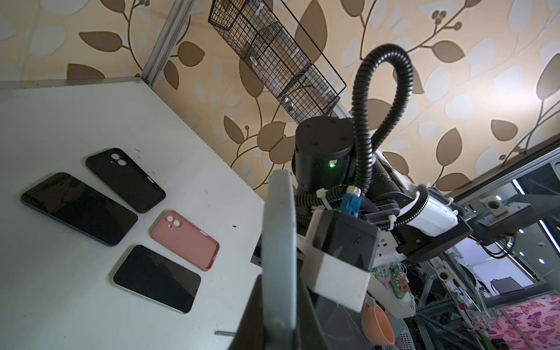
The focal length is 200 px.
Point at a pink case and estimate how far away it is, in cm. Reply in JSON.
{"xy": [181, 237], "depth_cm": 44.4}
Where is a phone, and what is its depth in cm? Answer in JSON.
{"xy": [61, 197], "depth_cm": 33.1}
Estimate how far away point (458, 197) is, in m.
0.655
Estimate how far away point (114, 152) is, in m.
0.441
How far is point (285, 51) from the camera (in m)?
0.562
